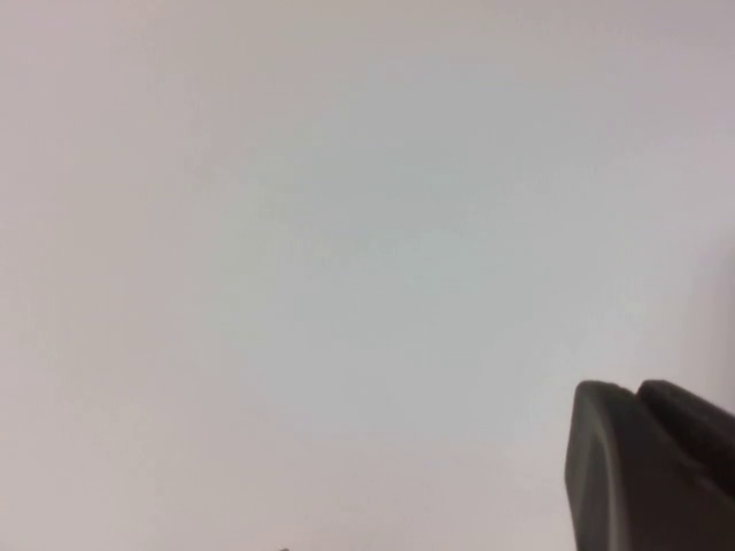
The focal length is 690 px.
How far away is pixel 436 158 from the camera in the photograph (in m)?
0.495

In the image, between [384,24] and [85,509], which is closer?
[384,24]

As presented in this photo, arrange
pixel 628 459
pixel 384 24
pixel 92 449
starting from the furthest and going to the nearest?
pixel 92 449 > pixel 384 24 > pixel 628 459

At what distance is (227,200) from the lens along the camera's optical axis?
20.44 inches

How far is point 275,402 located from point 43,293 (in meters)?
0.201

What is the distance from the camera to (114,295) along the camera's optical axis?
537 mm

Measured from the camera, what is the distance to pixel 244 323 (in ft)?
1.723

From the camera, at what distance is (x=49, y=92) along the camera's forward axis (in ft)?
1.736

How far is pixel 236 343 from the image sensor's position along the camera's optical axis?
52.7 cm

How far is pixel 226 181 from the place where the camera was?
20.40 inches

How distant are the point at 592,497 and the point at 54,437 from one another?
0.535 m

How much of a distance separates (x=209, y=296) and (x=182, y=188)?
0.084m

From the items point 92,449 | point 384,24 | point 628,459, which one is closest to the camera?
point 628,459

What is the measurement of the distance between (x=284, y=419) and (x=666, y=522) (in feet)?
1.558

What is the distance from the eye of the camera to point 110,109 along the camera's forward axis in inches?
20.66

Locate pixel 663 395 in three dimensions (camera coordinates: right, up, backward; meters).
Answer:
(0.044, -0.016, -0.103)

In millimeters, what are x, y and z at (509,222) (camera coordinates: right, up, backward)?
(103, 45, -490)

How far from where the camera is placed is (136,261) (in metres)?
0.533

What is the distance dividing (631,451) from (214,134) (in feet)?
1.552

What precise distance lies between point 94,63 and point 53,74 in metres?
0.034

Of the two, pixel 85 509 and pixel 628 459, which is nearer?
pixel 628 459

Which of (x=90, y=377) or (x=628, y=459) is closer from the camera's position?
(x=628, y=459)

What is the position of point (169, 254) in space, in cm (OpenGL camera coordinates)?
(-14.7, 2.4, -52.9)
